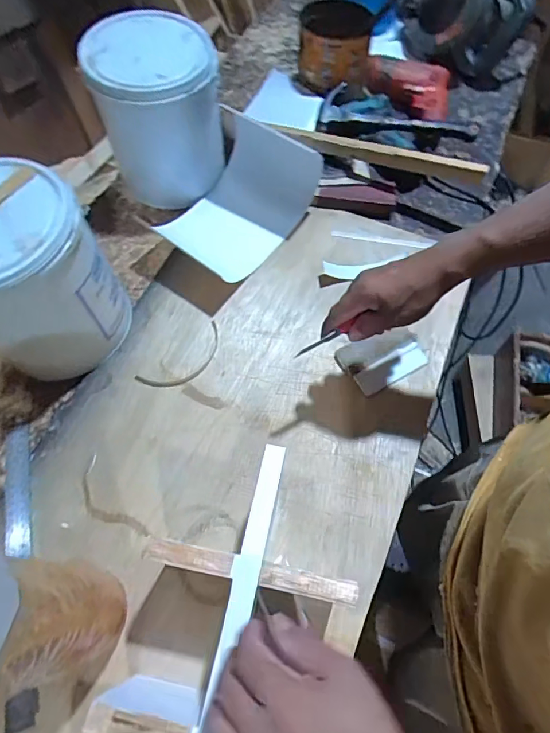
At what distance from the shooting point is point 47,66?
1.052 metres

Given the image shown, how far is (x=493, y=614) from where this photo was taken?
290mm

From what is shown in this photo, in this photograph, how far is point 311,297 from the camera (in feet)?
2.115

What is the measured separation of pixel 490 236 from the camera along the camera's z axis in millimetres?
386

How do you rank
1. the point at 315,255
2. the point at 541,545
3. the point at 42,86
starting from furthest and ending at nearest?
the point at 42,86 → the point at 315,255 → the point at 541,545

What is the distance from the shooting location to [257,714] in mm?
267

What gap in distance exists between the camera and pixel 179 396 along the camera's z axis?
578mm

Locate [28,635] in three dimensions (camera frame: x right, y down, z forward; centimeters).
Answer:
(-15.4, 16.8, 29.1)

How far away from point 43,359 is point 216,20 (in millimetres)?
1521

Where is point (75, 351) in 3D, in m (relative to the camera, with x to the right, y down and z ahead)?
(-0.243, -0.019, 0.555)

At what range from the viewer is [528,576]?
253 millimetres

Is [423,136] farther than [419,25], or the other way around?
[419,25]

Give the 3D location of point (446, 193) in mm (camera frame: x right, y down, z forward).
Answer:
(289, -293, 736)

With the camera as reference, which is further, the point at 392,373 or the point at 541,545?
the point at 392,373

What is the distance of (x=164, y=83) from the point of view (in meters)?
0.594

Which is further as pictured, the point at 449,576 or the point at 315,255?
the point at 315,255

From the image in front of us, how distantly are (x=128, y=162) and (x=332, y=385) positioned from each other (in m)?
0.504

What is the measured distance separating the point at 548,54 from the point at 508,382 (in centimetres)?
77.8

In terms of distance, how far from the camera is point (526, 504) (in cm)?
27.4

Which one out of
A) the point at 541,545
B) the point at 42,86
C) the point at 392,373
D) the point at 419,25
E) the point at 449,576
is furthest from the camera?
the point at 42,86

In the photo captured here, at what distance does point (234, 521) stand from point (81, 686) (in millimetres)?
201

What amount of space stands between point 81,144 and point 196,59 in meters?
0.719

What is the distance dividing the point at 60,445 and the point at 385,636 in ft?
2.993
